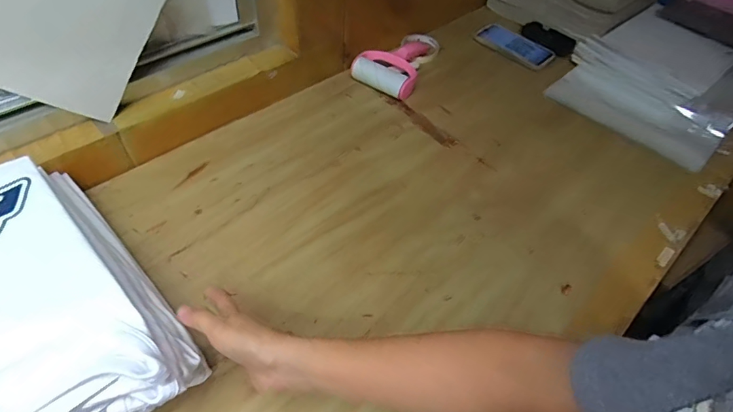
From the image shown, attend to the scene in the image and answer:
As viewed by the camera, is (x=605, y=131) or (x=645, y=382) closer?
(x=645, y=382)

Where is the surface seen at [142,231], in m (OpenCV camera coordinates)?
(-0.292, 0.034, 0.553)

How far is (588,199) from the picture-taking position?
25.17 inches

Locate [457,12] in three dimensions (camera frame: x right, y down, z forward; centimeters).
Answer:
(24.7, -52.5, 115.0)

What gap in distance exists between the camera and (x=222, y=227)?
568 millimetres

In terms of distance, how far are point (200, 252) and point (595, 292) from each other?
1.651ft

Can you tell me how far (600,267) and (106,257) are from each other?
0.585 meters

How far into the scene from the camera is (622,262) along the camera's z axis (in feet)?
1.878

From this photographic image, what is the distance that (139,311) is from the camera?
0.358 metres

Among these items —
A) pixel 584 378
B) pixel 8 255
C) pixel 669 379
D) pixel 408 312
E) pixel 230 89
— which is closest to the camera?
pixel 669 379

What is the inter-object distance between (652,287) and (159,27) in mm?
751

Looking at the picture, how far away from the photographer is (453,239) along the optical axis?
1.882 feet

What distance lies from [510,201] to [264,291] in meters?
0.368

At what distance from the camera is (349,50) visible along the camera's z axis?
79.6cm

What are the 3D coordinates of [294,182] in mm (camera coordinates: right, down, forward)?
(-107, -35, 631)

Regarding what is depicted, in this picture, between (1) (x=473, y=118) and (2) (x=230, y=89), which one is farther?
(1) (x=473, y=118)

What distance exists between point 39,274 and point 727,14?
1.282 m

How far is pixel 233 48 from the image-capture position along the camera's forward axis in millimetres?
699

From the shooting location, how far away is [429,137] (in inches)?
27.56

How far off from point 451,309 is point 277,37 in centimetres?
51.2

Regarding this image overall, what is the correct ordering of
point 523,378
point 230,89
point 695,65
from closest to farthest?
point 523,378 < point 230,89 < point 695,65

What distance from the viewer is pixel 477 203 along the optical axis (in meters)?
0.612

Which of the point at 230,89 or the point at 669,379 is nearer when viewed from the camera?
the point at 669,379
